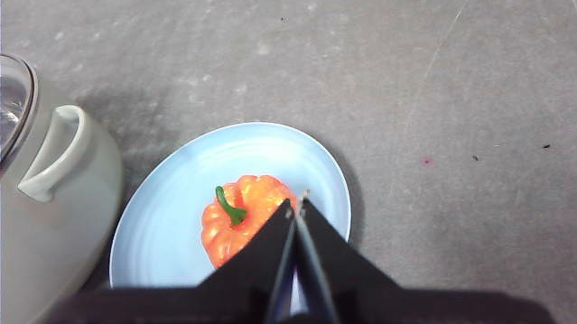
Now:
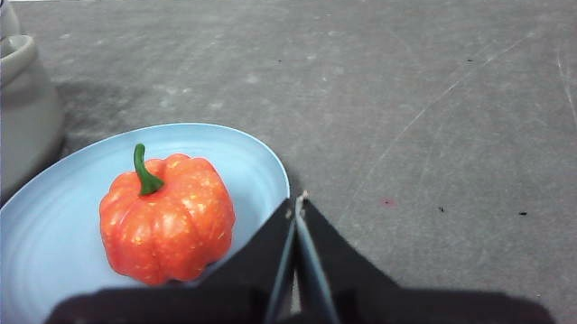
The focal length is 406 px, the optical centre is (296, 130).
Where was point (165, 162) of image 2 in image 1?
[238, 188]
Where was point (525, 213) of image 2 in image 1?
[548, 146]
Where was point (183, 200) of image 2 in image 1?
hidden
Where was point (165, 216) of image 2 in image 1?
hidden
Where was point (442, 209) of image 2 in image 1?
[476, 158]
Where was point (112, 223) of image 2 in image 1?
[220, 256]
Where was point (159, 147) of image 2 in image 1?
[211, 152]
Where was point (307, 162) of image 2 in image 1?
[345, 135]
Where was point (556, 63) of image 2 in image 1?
out of view
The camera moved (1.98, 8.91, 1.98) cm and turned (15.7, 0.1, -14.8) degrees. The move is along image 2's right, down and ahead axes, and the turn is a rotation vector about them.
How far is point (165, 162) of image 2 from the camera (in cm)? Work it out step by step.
In image 1: (238, 188)
Lens distortion: small
Corrected for the turn = (238, 188) rotated by (-15.7, -0.1, 14.8) degrees = (204, 289)
Shift in y = 289 - 162 = 127 px
Pixels from centre = 289 - 130 = 159 px
Depth = (focal length * move down - pixels from centre * move ahead) / shift = (406 * 8.91 - 159 * 1.98) / 127 = (3617.46 - 314.82) / 127 = 3302.64 / 127 = 26.0 cm
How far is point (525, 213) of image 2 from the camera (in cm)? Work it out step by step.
In image 1: (548, 146)
Lens distortion: small
Corrected for the turn = (548, 146) rotated by (-15.7, -0.1, 14.8) degrees = (537, 331)
Shift in y = 331 - 213 = 118 px
Pixels from centre = 331 - 130 = 201 px
Depth = (focal length * move down - pixels from centre * move ahead) / shift = (406 * 8.91 - 201 * 1.98) / 118 = (3617.46 - 397.98) / 118 = 3219.48 / 118 = 27.3 cm
